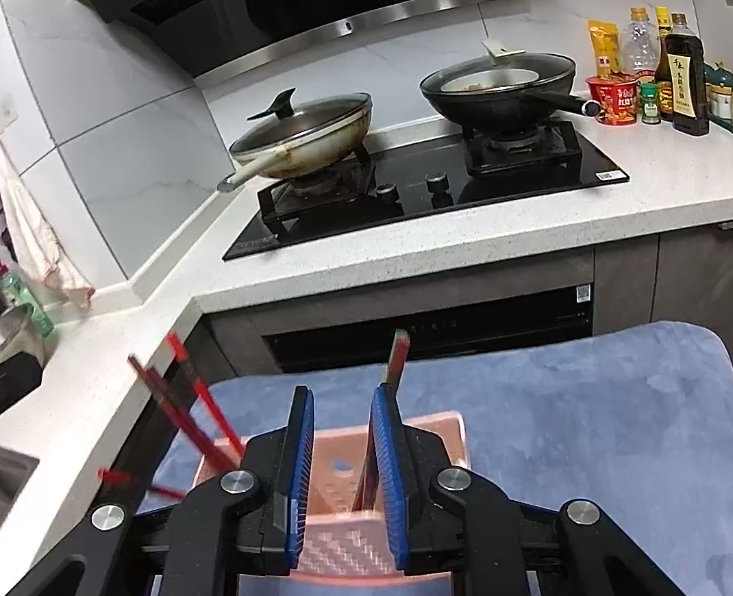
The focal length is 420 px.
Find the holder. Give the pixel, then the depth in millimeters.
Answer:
(332, 473), 301 millimeters

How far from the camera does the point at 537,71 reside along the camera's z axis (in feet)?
2.345

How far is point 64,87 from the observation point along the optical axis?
0.586 m

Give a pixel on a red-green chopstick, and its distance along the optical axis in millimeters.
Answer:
(398, 360), 240 millimeters

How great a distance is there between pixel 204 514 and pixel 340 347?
0.702m

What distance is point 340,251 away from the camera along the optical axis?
684 millimetres

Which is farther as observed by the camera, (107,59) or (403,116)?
(403,116)

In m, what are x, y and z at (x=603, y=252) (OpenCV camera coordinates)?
(0.370, -0.070, 0.585)

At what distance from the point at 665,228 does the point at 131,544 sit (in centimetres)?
70.0

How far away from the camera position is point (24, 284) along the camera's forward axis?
2.550ft

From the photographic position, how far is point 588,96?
91.6 centimetres

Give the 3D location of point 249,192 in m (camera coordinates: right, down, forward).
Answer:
(-0.331, -0.299, 1.149)

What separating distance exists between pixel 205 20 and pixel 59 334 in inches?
32.31

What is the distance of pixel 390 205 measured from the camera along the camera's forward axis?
76.0cm

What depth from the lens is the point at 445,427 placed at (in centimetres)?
25.9

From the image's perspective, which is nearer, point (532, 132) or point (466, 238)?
point (466, 238)

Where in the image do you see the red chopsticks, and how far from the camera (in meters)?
[185, 420], 0.281 meters

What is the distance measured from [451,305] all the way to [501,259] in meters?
0.114

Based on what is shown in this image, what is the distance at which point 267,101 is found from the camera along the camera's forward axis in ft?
3.506
